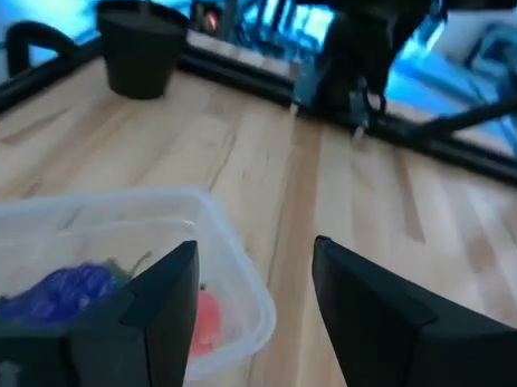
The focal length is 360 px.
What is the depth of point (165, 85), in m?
0.510
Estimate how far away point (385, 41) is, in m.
0.473
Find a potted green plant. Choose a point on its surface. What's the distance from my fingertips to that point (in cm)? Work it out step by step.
Where the fingertips would meet: pixel (253, 255), depth ≈ 11.0 cm
Potted green plant: pixel (141, 26), depth ≈ 43.7 cm
Ahead = object depth - fingertip depth = 43.7 - 11.0 = 32.7 cm
Right of the fingertips ≈ -10.6 cm
Down from the fingertips ≈ -22.1 cm
Total distance = √(ahead² + right² + down²) = √(32.7² + (-10.6)² + (-22.1)²) = 40.9 cm
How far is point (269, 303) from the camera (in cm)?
20.2
